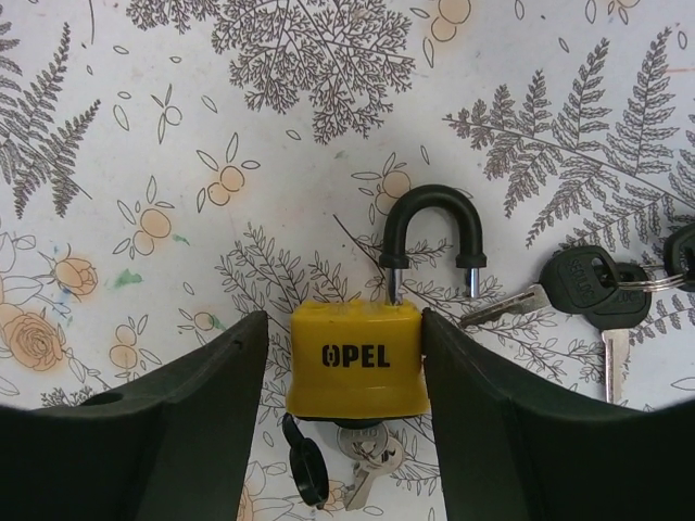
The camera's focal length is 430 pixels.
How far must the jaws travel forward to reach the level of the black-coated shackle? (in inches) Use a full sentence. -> The forward distance from the fingertips along the tool axis to the black-coated shackle is 1.2 inches.
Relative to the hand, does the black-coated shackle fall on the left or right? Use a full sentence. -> The side of the gripper that the black-coated shackle is on is the right.
